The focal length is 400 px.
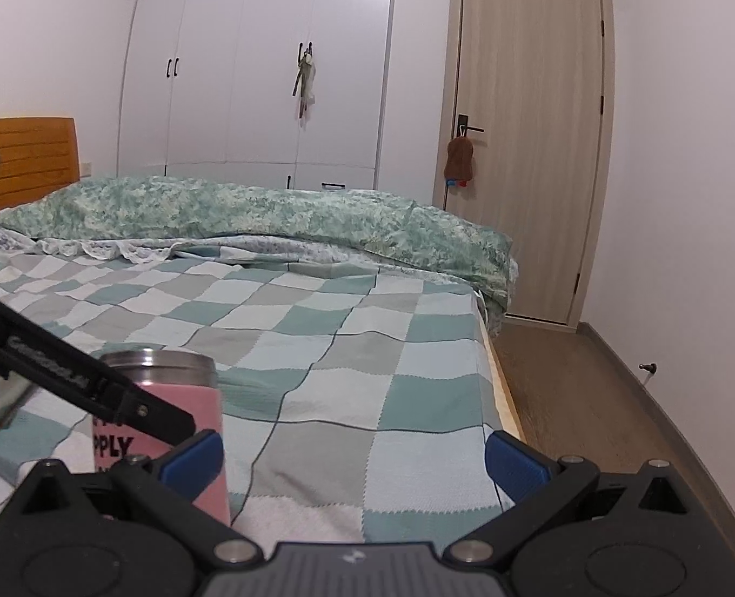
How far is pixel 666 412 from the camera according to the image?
1150mm

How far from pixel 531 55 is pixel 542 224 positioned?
0.93m

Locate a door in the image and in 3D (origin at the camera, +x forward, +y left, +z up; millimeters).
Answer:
(528, 138), at (1856, -827, 846)

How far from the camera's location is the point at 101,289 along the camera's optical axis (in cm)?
67.8

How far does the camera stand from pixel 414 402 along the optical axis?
398 millimetres

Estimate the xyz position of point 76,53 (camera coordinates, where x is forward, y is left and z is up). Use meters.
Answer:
(1.575, 1.687, 1.515)

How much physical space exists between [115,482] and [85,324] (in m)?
0.61

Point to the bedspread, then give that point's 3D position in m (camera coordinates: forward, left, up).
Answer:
[355, 337], at (0.547, 0.017, -0.054)

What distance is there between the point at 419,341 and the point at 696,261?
1255 mm

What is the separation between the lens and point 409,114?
1925mm

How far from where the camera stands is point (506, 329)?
6.878 feet

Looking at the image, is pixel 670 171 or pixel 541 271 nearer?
pixel 670 171

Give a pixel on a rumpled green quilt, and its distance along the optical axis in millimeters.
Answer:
(274, 213), 966 millimeters

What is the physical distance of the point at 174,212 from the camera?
1.05 meters

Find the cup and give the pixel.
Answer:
(203,409)

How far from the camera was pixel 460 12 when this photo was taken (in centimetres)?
170.0

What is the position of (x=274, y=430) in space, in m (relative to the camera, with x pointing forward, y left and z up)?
(0.352, 0.086, -0.121)

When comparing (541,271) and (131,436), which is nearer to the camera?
(131,436)

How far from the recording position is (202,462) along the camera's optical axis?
0.11 metres

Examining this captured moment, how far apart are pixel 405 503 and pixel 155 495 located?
0.23 m

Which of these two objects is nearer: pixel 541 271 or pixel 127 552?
pixel 127 552

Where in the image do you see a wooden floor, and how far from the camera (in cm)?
(598,408), 139.4 cm
